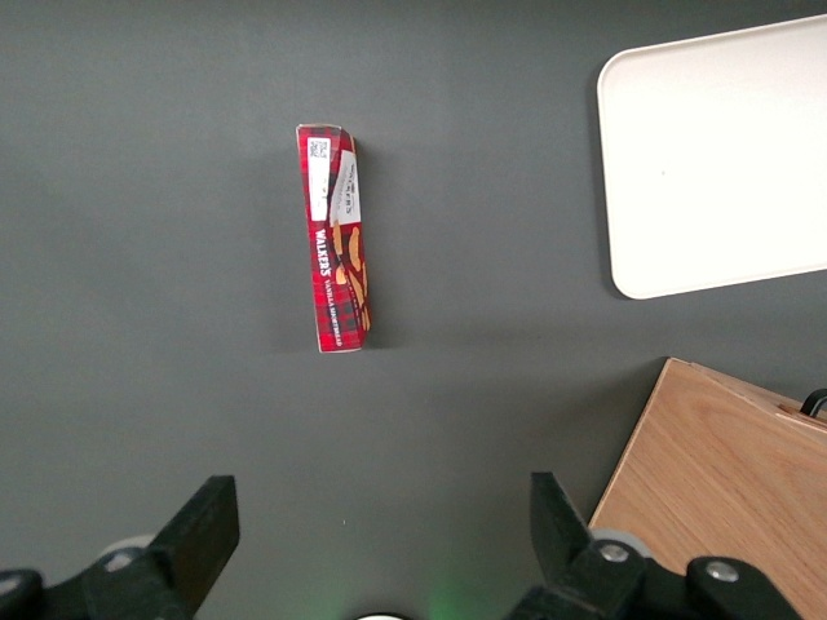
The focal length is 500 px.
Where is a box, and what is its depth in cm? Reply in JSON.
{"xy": [326, 145], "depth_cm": 44.2}
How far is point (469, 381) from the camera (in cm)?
60.5
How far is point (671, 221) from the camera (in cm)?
56.1
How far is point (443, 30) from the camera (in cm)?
52.0
